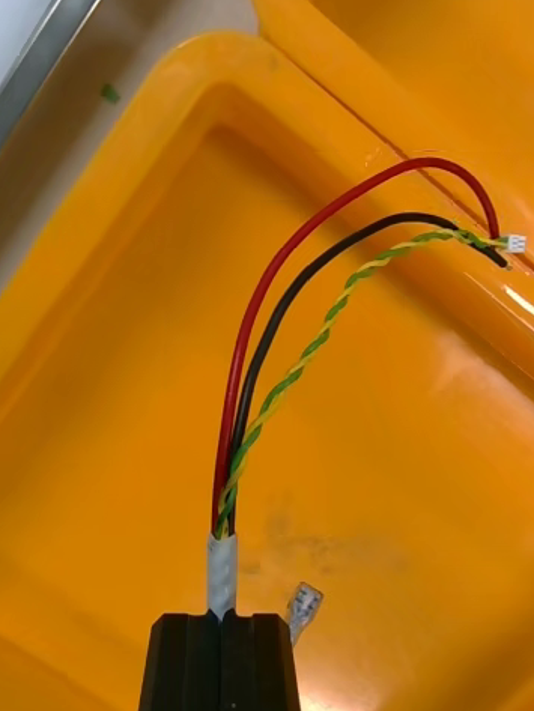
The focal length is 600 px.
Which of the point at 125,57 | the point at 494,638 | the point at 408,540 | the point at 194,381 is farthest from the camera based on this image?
the point at 494,638

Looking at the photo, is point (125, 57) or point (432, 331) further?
point (432, 331)

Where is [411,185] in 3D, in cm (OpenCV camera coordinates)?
(4.5, -5.3, 18.8)

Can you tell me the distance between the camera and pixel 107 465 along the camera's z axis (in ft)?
0.894

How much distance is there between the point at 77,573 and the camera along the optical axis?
0.286 m

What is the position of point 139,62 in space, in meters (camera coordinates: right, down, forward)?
(-0.051, -0.118, 0.232)

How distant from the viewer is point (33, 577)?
28.5 cm

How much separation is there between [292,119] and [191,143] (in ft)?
0.231

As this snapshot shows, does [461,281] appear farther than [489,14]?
No

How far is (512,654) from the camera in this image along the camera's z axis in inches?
12.57

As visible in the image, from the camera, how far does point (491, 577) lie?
30.5 cm

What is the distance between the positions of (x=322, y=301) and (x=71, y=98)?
13.4 centimetres

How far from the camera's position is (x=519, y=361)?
0.861 ft

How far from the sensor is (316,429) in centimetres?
27.6

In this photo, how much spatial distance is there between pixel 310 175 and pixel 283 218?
0.035m

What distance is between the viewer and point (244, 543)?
0.288 metres

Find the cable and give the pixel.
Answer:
(241, 466)

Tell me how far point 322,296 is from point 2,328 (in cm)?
13.2
